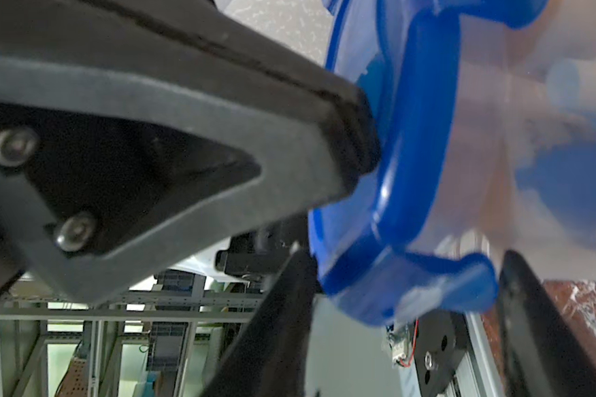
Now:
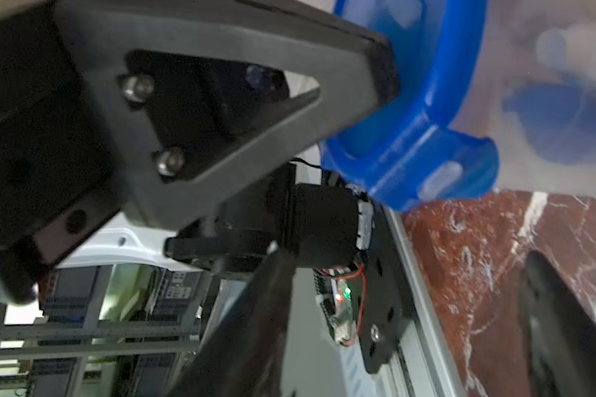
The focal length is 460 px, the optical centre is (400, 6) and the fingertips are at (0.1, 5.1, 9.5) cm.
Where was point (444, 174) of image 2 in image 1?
[418, 299]
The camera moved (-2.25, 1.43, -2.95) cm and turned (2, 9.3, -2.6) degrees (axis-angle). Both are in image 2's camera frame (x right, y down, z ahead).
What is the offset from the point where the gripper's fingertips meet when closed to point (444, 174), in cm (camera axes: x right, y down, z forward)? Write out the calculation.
Match in image 1: (418, 299)
Lens distortion: small
Corrected for the turn = (418, 299) rotated by (-2, -9.3, 2.6) degrees = (328, 324)
Disparity in y = 324 - 174 = 150 px
Pixels from centre = 324 - 6 = 318 px
Depth = (focal length × move down - pixels from centre × move ahead) / disparity = (460 × 1.43 - 318 × (-2.95)) / 150 = (657.8 - (-938.1)) / 150 = 1595.9 / 150 = 10.6 cm
Right of the camera ≈ 1.0 cm
Down from the camera ≈ 3.7 cm
From the fingertips = (right, down, depth) - fingertips = (1.0, 3.7, 10.6) - (0.1, 5.1, 9.5) = (0.9, -1.4, 1.1) cm
Between the fingers? no
